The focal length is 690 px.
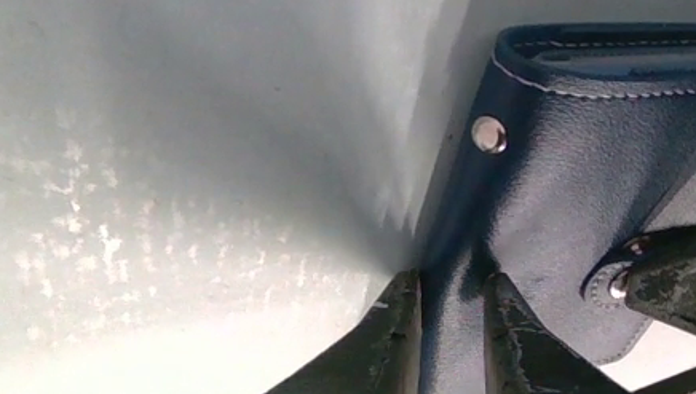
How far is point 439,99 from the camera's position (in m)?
0.120

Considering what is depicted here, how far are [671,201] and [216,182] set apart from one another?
9.6 cm

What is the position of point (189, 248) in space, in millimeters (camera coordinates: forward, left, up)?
(123, 26, -9)

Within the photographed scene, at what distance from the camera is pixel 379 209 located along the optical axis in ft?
0.441

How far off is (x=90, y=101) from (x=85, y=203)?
1.8cm

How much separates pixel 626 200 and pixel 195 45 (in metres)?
0.090

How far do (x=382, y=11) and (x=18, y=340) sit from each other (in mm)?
80

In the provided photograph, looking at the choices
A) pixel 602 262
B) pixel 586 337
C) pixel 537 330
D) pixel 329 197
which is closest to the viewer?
pixel 537 330

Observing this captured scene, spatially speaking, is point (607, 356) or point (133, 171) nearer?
point (133, 171)

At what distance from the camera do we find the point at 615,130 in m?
0.119

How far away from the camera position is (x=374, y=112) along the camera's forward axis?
11.7 centimetres

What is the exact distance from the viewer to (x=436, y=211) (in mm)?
142

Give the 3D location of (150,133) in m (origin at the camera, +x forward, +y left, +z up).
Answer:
(0.104, 0.028, 0.009)

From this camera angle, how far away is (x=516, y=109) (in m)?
0.113

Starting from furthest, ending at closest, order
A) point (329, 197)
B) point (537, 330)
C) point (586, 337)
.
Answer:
point (586, 337) > point (329, 197) > point (537, 330)

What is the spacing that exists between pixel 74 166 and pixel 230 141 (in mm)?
22

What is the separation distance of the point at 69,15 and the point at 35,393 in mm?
76

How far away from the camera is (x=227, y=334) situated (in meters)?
0.143

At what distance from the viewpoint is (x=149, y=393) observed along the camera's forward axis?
0.479ft

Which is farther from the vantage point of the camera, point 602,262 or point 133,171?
point 602,262

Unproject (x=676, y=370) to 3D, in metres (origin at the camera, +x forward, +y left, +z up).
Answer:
(0.281, -0.143, -0.076)

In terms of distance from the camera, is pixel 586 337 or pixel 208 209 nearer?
pixel 208 209

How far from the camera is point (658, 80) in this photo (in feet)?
0.376
